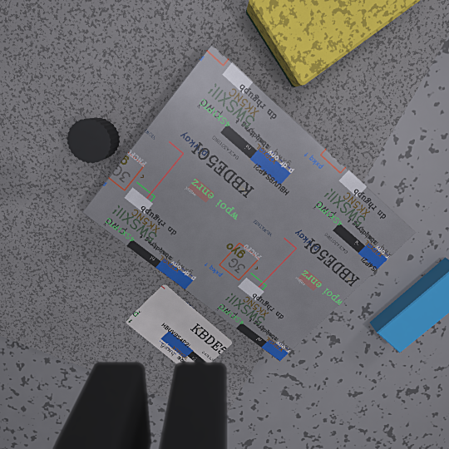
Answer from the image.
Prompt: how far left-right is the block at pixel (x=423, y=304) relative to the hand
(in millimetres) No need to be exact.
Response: Right by 181 mm

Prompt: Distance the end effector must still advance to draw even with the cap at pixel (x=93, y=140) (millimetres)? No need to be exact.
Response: Around 215 mm

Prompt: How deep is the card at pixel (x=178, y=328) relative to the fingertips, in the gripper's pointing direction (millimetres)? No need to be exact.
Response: Around 238 mm

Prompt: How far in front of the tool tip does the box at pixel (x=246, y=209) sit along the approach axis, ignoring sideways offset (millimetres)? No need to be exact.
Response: Around 221 mm

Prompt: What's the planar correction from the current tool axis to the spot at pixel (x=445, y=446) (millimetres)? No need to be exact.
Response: Right by 240 mm / down by 279 mm

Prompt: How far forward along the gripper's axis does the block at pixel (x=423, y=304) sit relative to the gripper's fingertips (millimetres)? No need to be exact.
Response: Around 228 mm

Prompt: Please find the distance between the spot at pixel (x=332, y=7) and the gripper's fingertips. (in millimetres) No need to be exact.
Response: Around 255 mm

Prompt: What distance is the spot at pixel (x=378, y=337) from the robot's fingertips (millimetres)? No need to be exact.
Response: Around 326 mm

